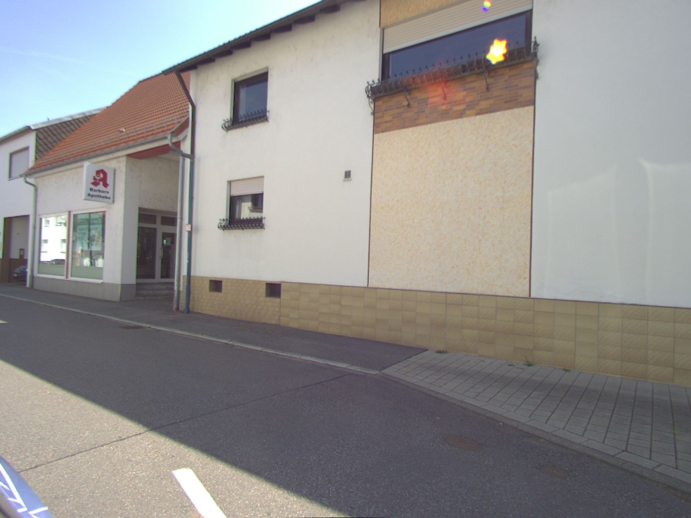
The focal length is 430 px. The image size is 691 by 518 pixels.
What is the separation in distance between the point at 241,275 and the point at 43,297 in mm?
10848

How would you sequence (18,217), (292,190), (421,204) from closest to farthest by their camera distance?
(421,204), (292,190), (18,217)

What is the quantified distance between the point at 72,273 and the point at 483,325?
16842 mm

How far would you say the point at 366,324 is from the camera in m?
8.80

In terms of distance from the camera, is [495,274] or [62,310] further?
[62,310]

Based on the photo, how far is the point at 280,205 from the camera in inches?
410

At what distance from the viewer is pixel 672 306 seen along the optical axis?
19.3 feet

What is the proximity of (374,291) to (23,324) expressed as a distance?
27.5 ft

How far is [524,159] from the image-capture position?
7.14m

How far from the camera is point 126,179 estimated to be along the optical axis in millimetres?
15271

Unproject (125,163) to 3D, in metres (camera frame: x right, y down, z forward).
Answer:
(-7.73, -3.26, 15.14)

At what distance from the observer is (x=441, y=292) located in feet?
25.9

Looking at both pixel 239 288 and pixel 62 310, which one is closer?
pixel 239 288

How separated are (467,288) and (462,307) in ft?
1.18

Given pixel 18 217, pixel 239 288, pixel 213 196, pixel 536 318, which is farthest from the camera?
pixel 18 217

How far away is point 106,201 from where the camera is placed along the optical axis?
15335 mm

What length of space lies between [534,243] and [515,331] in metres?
1.44

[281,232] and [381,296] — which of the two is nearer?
[381,296]

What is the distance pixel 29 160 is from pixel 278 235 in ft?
57.4

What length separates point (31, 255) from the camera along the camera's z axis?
1981cm

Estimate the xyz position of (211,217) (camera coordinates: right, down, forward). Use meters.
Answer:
(-3.74, -1.13, 12.04)

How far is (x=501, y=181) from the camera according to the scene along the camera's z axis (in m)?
7.33

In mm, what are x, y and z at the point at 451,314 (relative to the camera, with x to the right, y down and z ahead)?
(1911, 964, 7741)
